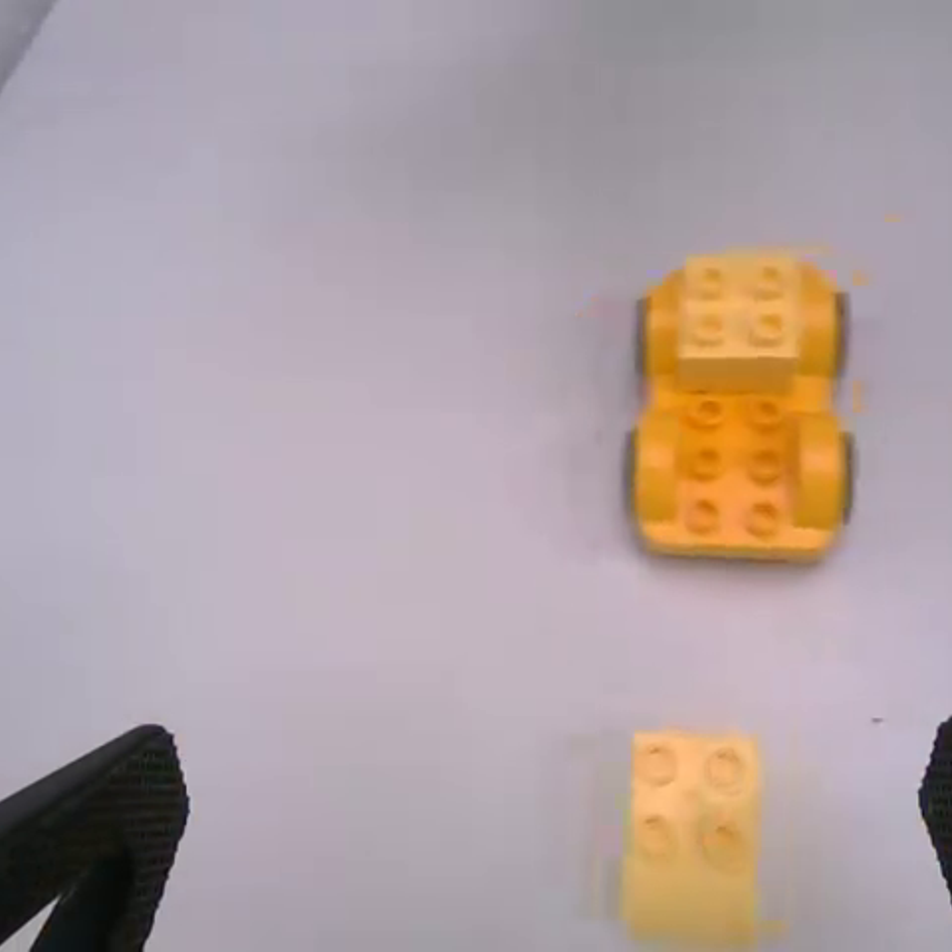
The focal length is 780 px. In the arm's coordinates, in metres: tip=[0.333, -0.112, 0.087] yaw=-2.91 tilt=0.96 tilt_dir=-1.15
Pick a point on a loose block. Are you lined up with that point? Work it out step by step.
Loose block: at (691, 835)
Going straight down, the gripper lands at: (671, 821)
Offset right in the picture ≈ 0.004 m
Offset up in the picture ≈ -0.004 m
Picture right, in the arm's axes = (cos(yaw), sin(yaw)) = (cos(-2.91), sin(-2.91)) = (-0.973, -0.230)
Picture up, in the arm's axes = (-sin(yaw), cos(yaw)) = (0.230, -0.973)
Move = offset right × picture right + offset up × picture up = 0.004 × (-0.973, -0.230) + (-0.004) × (0.230, -0.973) = (-0.005, 0.003) m
New position = tip + move = (0.333, -0.112) + (-0.005, 0.003) = (0.328, -0.109) m
Length of the move = √((-0.005)² + 0.003²) = 0.006 m
Lined up (within 0.02 m)? 0.006 < 0.02, so yes
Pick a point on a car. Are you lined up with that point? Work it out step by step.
Car: at (740, 425)
Going straight down, the gripper lands at: (671, 821)
Offset right in the picture ≈ 0.029 m
Offset up in the picture ≈ 0.104 m
Picture right, in the arm's axes = (cos(yaw), sin(yaw)) = (cos(-2.91), sin(-2.91)) = (-0.973, -0.230)
Picture up, in the arm's axes = (-sin(yaw), cos(yaw)) = (0.230, -0.973)
Move = offset right × picture right + offset up × picture up = 0.029 × (-0.973, -0.230) + 0.104 × (0.230, -0.973) = (-0.004, -0.108) m
New position = tip + move = (0.333, -0.112) + (-0.004, -0.108) = (0.329, -0.220) m
Length of the move = √((-0.004)² + (-0.108)²) = 0.108 m
Lined up (within 0.02 m)? 0.108 ≥ 0.02, so no
